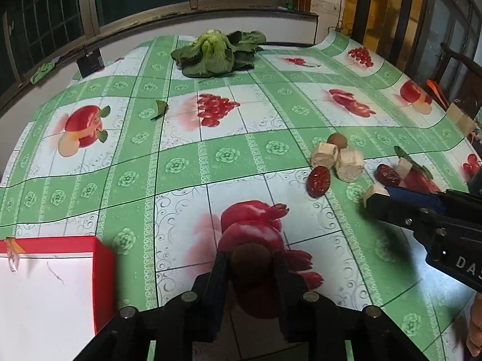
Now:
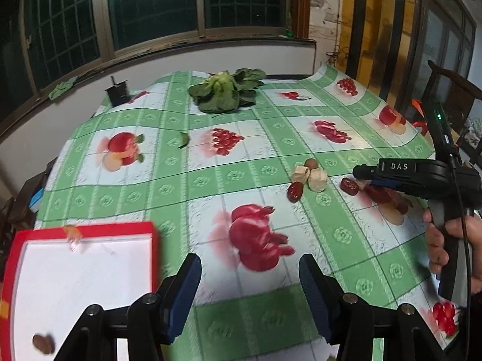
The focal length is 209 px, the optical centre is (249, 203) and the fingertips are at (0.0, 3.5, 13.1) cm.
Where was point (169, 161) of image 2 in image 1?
[137, 138]
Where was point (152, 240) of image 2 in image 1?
[94, 262]
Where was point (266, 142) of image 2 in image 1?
[270, 110]
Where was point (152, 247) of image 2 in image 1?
[93, 273]
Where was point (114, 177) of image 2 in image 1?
[69, 164]
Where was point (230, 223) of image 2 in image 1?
[219, 234]
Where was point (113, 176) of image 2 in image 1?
[68, 163]
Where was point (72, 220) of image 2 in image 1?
[21, 226]
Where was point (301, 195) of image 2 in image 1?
[328, 187]
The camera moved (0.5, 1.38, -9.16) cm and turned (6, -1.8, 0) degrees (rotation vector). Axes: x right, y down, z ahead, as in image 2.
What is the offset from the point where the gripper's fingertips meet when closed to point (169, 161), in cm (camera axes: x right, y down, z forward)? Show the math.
Match in image 1: (137, 138)
Lens distortion: too large to triangulate
Estimated depth ≈ 31.2 cm
Right of the camera ≈ -13.0 cm
Down from the camera ≈ -6.8 cm
Offset = (right, down, depth) - fingertips = (-13.0, -6.8, 31.2) - (0.0, 3.5, 13.1) = (-13.0, -10.3, 18.1) cm
Is that point where the fingertips would close? no
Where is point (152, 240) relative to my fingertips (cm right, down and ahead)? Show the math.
Match in image 1: (94, 262)
Lens distortion: too large to triangulate
Estimated depth ≈ 18.3 cm
Right of the camera ≈ -9.4 cm
Down from the camera ≈ 3.5 cm
Offset = (right, down, depth) - fingertips = (-9.4, 3.5, 18.3) - (0.0, 3.5, 13.1) = (-9.4, 0.0, 5.2) cm
Is that point where the fingertips would close? no
